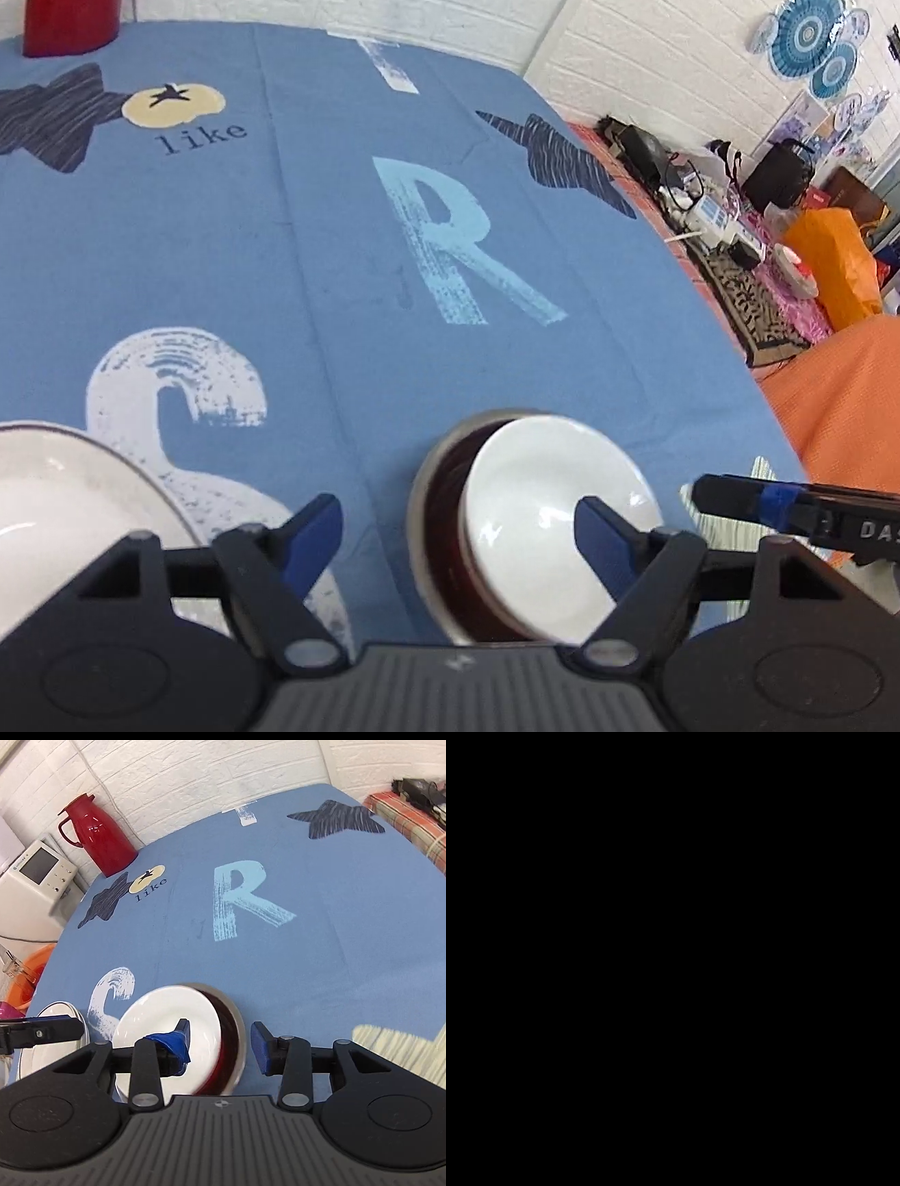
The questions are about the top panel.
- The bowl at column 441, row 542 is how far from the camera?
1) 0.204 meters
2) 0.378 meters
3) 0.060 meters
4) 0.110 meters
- 1)
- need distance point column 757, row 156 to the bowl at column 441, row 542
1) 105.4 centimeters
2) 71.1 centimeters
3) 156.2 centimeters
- 3)
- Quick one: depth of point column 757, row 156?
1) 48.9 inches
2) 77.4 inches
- 1)
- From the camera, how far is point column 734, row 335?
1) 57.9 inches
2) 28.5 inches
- 2)
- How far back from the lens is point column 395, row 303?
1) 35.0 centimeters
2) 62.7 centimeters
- 1)
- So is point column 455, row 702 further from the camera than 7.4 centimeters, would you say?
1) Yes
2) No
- 2)
